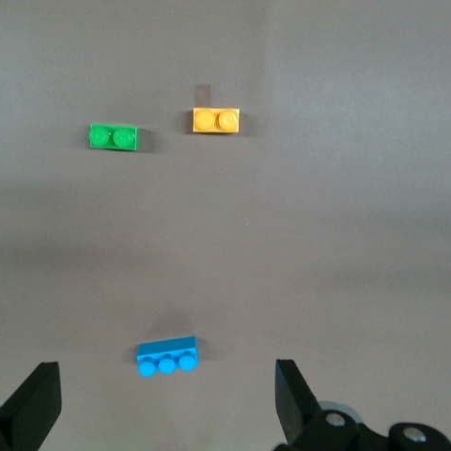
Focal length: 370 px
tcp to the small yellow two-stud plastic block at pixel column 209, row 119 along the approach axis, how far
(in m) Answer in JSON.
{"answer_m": 0.331}
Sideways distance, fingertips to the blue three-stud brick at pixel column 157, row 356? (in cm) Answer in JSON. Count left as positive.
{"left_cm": 4.6}
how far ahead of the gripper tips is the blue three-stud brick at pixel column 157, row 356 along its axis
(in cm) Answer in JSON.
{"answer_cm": 39.0}
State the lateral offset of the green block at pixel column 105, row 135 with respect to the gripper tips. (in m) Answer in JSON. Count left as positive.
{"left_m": 0.105}
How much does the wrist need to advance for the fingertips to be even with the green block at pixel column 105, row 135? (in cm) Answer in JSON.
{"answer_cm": 33.0}
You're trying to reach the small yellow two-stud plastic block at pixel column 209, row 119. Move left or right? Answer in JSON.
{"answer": "right"}
